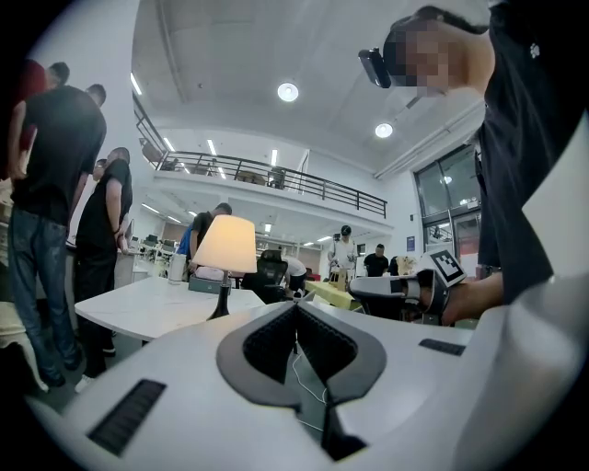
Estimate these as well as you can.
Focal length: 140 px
For this image, is the camera closer to the lamp at (226, 244) or not, when compared with point (256, 274)? Write 1 for yes and 0 for no.
=> 1
What's the distance from my viewpoint to the point at (336, 292)? Answer in a sentence.
=> The point at (336, 292) sits 1.42 m from the camera.
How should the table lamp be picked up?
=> Gently by its dark stand, not the shade.
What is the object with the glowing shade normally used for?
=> It is used to give light to the area around it.
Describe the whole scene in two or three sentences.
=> This is a wide, rounded view of a bright, high-ceilinged indoor workspace with white tables and an upper level behind a railing. A dark gripper is in the foreground, and a person wearing a head-mounted device leans in on the right. Several other people stand or work around the room.
how far is it the lamp at (226, 244) to the point at (336, 292)
Answer in a sentence.
=> Taking depth into account, the lamp at (226, 244) and the point at (336, 292) are 1.37 m apart.
